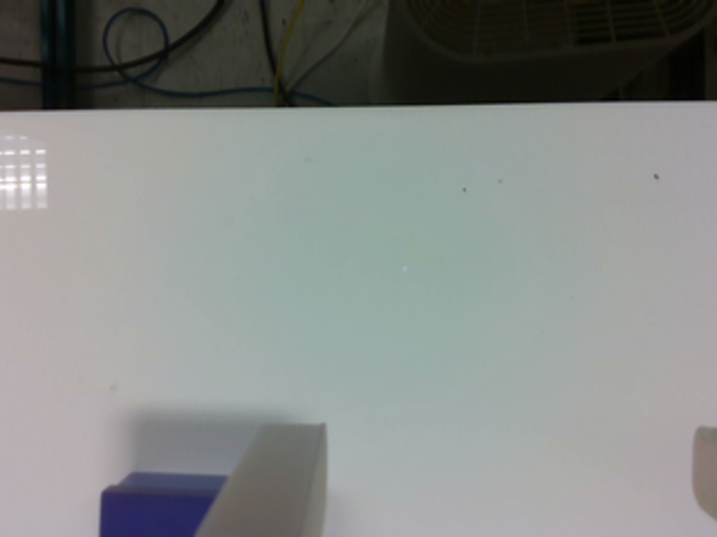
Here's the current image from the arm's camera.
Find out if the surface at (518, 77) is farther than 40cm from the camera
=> Yes
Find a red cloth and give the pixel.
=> No red cloth visible
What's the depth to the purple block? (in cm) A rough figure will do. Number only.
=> 28
